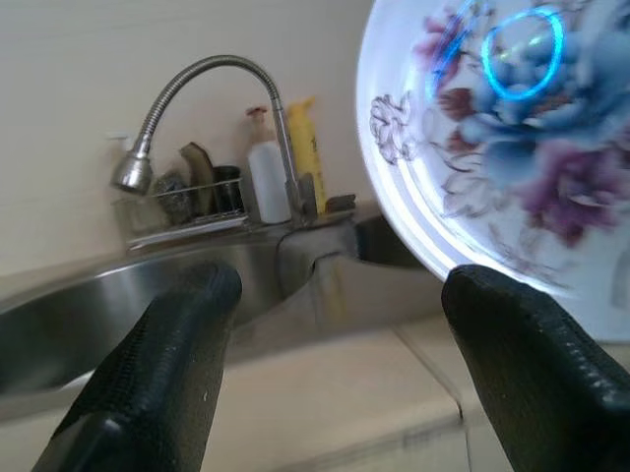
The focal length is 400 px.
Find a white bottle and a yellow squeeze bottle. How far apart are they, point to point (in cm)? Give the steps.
White bottle: pixel (266, 164), depth ≈ 66.7 cm
Yellow squeeze bottle: pixel (300, 125), depth ≈ 68.9 cm
Gap in the image plane ≈ 9.1 cm
Depth gap = 68.9 − 66.7 = 2.2 cm
Straight-line distance = √(gap in the image plane² + depth gap²) = √(9.1² + 2.2²) = 9.4 cm
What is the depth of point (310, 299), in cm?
32.1
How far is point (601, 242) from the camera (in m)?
0.165
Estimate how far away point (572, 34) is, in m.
0.157
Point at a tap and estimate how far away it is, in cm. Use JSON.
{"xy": [132, 176], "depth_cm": 44.9}
